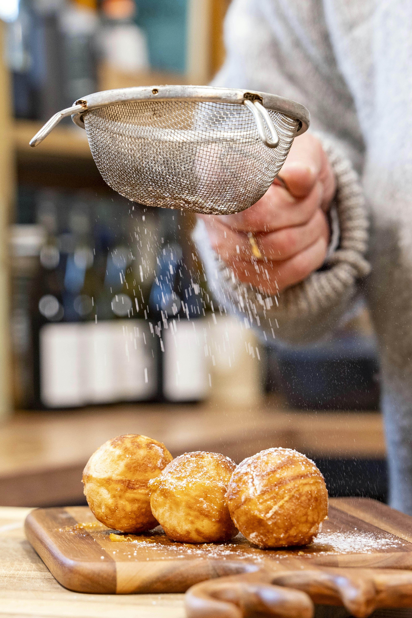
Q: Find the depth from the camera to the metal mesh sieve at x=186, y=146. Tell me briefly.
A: Looks like 22.0 inches.
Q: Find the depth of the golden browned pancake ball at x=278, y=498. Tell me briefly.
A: Looks like 20.3 inches.
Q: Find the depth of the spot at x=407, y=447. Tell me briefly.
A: Looks like 28.4 inches.
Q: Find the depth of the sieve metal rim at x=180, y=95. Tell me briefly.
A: Looks like 19.7 inches.
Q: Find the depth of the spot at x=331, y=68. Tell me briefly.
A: Looks like 32.8 inches.
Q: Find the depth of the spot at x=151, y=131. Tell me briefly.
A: Looks like 22.0 inches.
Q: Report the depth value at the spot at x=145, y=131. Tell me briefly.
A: Maybe 22.0 inches.
